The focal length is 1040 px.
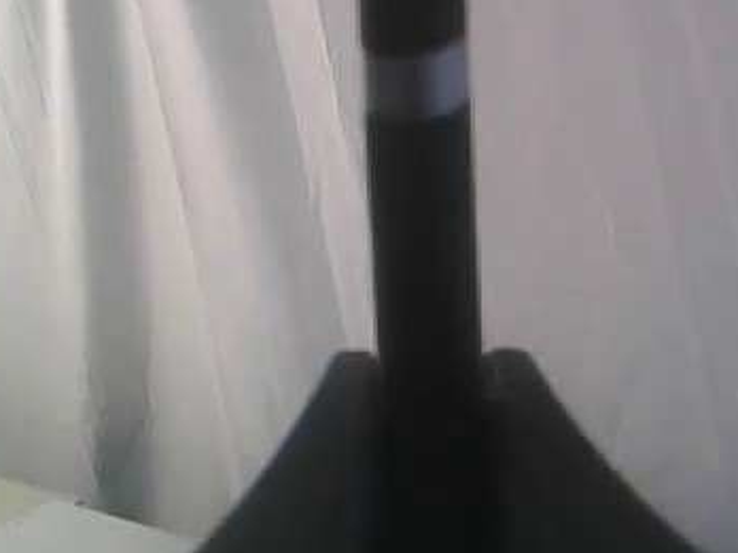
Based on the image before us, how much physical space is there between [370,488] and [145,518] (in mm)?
1291

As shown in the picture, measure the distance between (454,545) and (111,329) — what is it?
1221 millimetres

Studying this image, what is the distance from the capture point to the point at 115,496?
137.4 centimetres

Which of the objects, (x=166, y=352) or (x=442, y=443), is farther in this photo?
(x=166, y=352)

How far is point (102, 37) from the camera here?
1.13 m

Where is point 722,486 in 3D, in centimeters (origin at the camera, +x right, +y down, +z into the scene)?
(23.8, 14.0, 72.0)

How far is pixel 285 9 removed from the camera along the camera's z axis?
906mm

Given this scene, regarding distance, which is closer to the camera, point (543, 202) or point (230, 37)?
point (543, 202)

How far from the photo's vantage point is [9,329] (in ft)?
4.84

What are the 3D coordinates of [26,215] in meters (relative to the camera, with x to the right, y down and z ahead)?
(-0.437, -0.081, 1.362)

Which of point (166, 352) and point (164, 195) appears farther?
point (166, 352)

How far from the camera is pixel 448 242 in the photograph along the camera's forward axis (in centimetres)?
9.5

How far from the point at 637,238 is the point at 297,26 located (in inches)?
14.39

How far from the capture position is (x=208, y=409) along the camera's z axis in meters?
1.17

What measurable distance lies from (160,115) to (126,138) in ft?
0.25

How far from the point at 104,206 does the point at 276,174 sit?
0.33 meters

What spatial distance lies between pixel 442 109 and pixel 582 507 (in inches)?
1.38

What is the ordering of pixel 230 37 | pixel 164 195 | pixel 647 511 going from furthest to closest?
pixel 164 195 > pixel 230 37 > pixel 647 511

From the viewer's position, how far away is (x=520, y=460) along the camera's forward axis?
0.304 feet

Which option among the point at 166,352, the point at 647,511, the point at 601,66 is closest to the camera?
the point at 647,511

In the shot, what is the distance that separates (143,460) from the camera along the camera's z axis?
130.2 cm

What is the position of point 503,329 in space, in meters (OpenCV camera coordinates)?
(0.106, 0.041, 0.826)

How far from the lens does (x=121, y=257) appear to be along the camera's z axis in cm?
122.4
